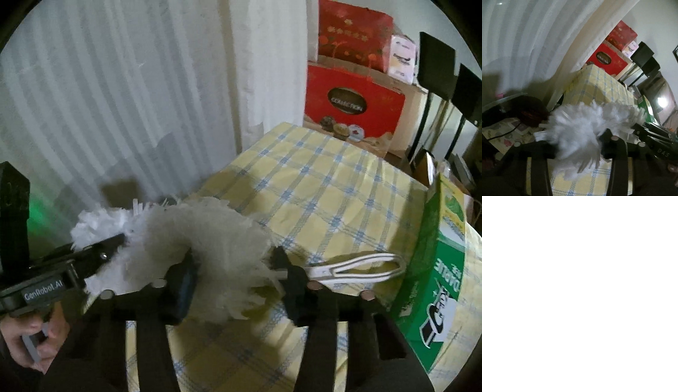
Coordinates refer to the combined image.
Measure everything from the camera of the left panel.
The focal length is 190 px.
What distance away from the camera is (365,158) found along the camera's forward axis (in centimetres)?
18.2

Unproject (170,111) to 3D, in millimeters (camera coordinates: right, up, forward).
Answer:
(-112, 151, 276)

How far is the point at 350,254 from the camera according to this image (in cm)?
11.8

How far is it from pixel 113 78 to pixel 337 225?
33.0 cm

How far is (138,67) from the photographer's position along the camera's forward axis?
0.648 ft

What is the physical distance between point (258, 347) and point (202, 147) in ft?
1.073

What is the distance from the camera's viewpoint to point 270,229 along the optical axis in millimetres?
141

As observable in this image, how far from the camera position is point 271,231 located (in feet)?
0.459

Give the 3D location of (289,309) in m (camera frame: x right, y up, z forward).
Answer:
(0.023, -0.047, 0.067)

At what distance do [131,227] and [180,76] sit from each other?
23.4 cm

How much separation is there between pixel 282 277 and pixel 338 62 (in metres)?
0.541

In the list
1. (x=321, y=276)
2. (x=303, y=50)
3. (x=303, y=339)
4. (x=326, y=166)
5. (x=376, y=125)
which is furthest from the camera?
(x=376, y=125)

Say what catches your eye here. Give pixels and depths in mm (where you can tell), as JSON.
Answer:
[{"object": "fluffy white fibre duster", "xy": [210, 238]}, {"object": "yellow-and-blue checked counter", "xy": [331, 169], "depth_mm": 176}]

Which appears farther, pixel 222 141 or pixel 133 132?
pixel 222 141

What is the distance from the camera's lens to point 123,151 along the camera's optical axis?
0.856 ft

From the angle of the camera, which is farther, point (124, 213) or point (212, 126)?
point (212, 126)

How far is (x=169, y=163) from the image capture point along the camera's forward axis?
346 millimetres

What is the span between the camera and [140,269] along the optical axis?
109 millimetres
